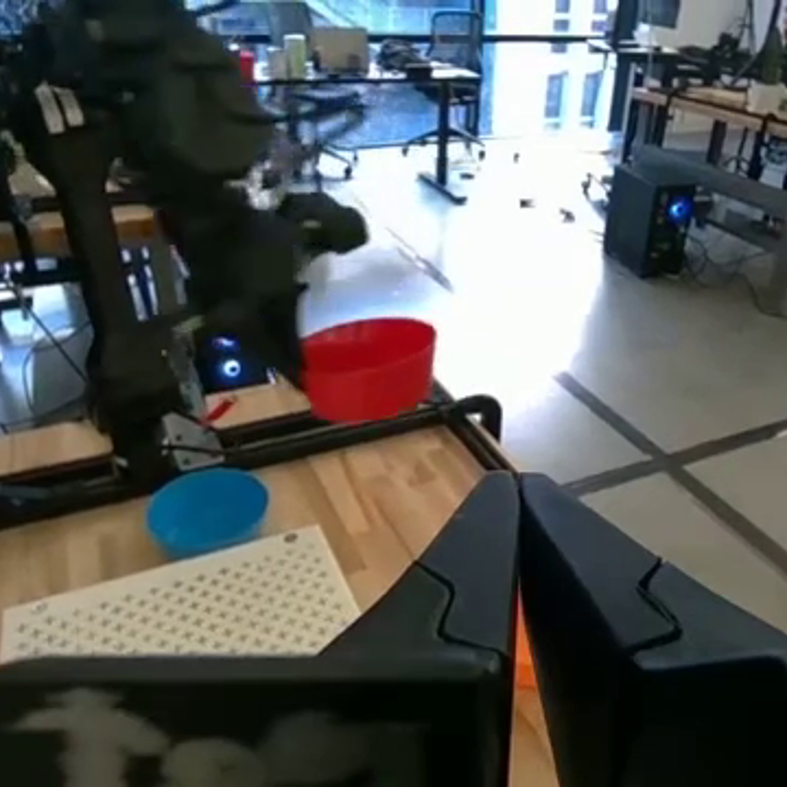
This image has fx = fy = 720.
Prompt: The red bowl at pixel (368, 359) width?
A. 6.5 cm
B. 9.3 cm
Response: B.

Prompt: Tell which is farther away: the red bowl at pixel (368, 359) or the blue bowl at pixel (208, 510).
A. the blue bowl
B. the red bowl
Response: A.

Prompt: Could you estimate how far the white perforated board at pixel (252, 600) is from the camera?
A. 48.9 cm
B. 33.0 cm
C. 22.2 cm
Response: A.

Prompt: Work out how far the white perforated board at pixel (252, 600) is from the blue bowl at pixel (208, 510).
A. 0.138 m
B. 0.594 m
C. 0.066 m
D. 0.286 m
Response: D.

